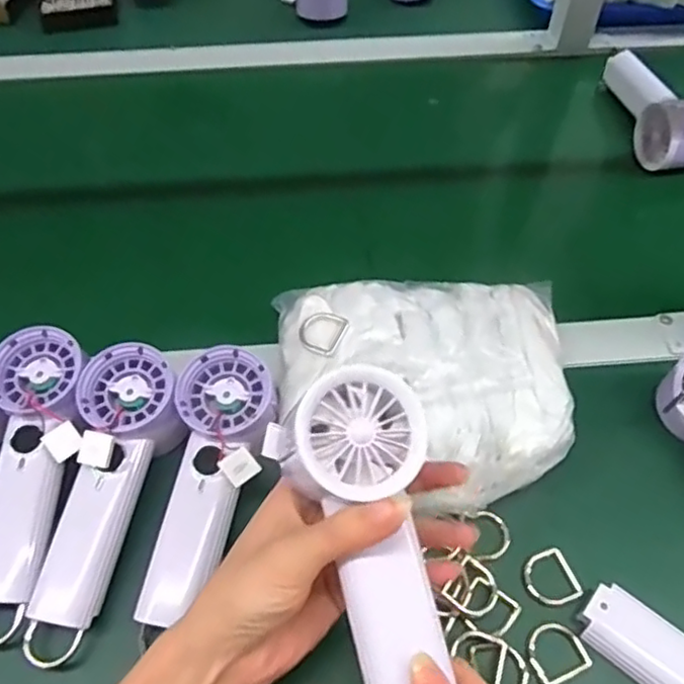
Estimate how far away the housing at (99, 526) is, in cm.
41.7
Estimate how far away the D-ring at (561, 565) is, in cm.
41.3
